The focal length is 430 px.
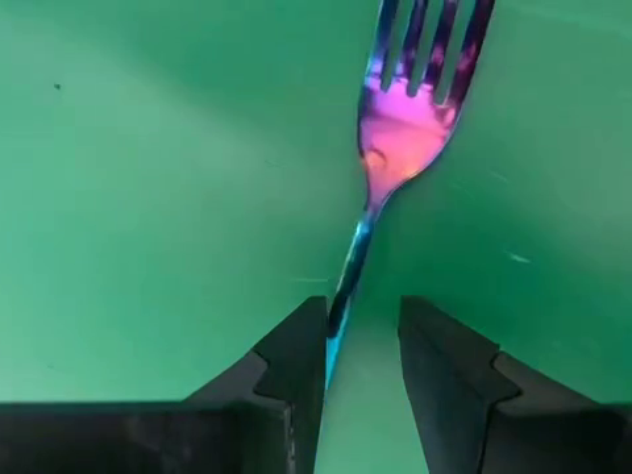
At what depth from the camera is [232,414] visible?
0.114ft

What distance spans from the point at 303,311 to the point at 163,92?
0.076m

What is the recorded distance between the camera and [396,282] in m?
0.109

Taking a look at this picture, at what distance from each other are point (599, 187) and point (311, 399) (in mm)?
78

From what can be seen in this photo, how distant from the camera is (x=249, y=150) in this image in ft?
0.384

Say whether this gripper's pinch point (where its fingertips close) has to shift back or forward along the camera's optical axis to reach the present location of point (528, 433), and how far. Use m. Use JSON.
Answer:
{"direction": "back", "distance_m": 0.058}

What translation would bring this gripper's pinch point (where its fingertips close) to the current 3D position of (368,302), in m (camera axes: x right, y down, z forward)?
(0.000, -0.003, 0.003)

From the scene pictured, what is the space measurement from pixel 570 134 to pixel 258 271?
0.279 feet

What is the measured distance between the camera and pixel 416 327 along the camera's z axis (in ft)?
0.291

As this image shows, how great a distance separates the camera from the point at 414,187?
10.5 cm

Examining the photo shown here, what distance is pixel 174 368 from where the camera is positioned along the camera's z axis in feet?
0.440

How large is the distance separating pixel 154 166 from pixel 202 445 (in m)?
0.105

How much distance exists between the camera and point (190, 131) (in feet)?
0.399

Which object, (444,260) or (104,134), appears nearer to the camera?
(444,260)

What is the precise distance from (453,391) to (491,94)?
2.63 inches

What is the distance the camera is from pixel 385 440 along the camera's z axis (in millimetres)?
116

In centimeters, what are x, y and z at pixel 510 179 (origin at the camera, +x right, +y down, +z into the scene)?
(4.6, -1.3, 9.8)

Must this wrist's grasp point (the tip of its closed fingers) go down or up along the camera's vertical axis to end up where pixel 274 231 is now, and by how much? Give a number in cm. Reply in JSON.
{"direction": "up", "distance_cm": 2.2}

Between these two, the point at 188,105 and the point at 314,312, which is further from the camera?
the point at 188,105

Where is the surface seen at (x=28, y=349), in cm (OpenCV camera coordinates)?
(-10.1, 4.0, 15.2)

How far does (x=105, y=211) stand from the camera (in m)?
0.134

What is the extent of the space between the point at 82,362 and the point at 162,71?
0.324 feet

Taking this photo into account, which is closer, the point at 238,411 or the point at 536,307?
the point at 238,411

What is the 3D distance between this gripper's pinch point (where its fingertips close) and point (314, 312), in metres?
0.024

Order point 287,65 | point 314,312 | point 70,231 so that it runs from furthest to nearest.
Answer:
point 70,231 → point 287,65 → point 314,312

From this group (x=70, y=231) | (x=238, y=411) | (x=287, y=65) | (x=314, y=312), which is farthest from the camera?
(x=70, y=231)

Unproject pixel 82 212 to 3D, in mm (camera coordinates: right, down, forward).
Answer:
(-74, -8, 136)
